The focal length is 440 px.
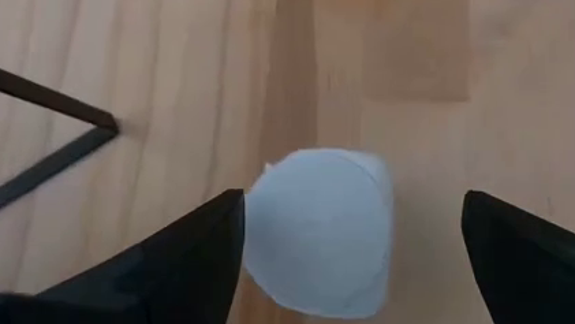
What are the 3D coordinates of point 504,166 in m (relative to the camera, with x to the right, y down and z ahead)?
(0.091, 0.002, 0.178)

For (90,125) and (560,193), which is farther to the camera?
(90,125)

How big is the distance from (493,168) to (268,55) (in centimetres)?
11.5

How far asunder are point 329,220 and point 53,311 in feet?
0.245

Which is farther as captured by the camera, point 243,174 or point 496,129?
point 243,174

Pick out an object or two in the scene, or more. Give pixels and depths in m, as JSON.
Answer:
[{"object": "white medicine bottle", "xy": [320, 233], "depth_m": 0.110}]

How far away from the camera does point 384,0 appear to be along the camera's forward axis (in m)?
0.203

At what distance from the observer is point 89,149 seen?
0.230m

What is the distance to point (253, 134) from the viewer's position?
0.209m

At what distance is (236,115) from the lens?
8.39 inches

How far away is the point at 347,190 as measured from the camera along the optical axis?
0.361ft

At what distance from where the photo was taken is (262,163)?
20.6 centimetres

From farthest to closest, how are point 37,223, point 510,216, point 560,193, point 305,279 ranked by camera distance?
1. point 37,223
2. point 560,193
3. point 305,279
4. point 510,216

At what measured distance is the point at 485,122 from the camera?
183mm

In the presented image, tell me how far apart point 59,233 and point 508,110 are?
0.718 feet

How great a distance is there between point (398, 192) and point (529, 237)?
0.111 meters

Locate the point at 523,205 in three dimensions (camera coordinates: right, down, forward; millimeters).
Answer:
(96, 18, 174)

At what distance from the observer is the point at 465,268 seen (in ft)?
0.579
